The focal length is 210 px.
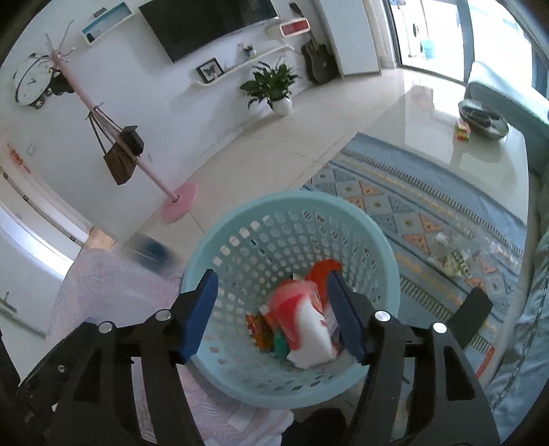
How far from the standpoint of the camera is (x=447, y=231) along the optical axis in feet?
1.26

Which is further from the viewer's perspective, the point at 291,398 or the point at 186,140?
the point at 186,140

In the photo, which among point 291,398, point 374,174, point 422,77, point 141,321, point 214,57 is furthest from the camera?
point 422,77

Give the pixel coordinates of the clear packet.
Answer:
[450,254]

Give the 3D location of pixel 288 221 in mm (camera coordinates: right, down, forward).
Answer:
(22, -2, 312)

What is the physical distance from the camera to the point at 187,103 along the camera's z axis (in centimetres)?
135.5

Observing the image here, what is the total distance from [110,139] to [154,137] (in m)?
0.40

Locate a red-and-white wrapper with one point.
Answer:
(302, 326)

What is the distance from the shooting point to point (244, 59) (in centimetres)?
140.2

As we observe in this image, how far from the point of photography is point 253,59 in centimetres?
138.1

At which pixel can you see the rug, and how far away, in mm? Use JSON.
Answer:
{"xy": [395, 192], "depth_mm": 502}

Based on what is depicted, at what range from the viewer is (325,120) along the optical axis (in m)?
1.48

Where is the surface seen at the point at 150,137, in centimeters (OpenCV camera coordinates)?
(-94.3, -65.2, 131.4)

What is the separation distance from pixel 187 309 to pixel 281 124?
1.80 m

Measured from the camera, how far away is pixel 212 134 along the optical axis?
1635mm

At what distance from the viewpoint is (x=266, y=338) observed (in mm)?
334

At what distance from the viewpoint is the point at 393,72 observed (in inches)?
65.64

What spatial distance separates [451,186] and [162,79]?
69.51 inches

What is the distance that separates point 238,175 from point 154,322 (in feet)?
4.75

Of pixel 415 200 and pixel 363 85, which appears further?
pixel 363 85
